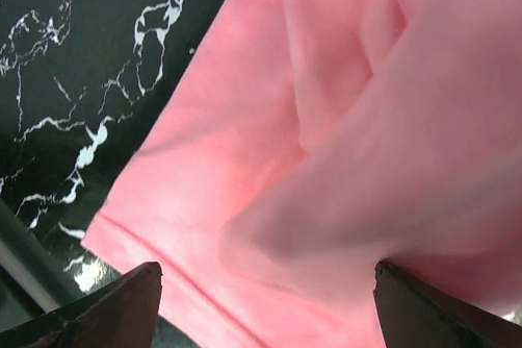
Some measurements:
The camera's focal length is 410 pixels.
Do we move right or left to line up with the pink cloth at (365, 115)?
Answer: right
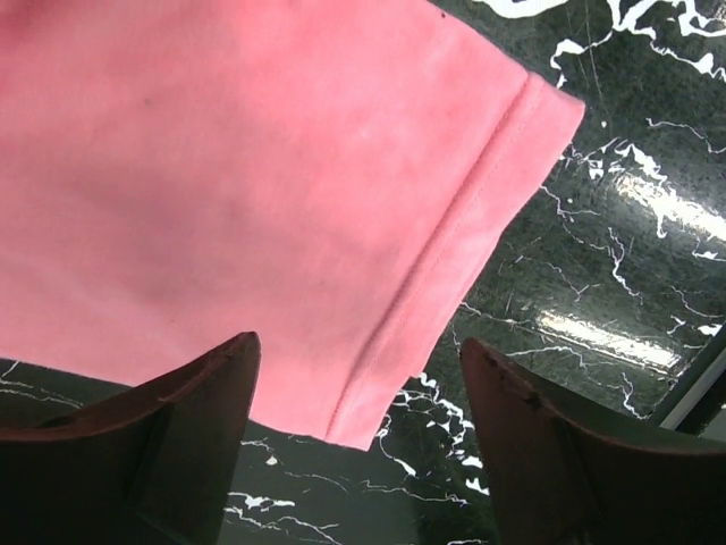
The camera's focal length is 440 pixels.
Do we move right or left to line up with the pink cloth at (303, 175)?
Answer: left
